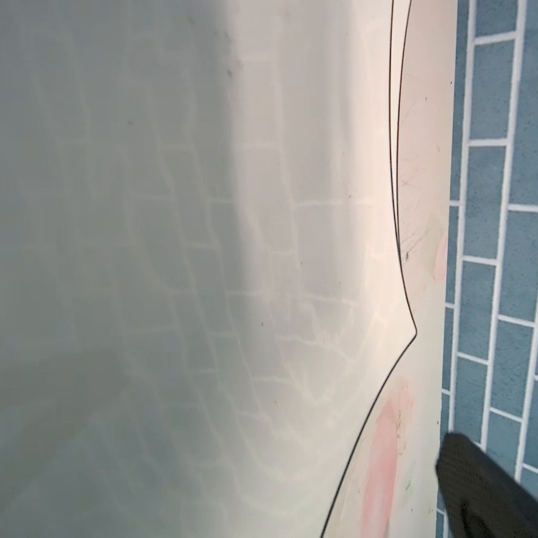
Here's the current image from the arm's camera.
<question>Determine the lateral and vertical displacement of the end effector required to align it with the top plate at (99, 103) in the gripper's own frame. [centimeters]</question>
<answer>5 cm to the left, then 7 cm up.</answer>
<question>In the approach direction, what's the distance between the fingertips and the top plate at (99, 103)? [centimeters]</question>
<answer>5 cm.</answer>
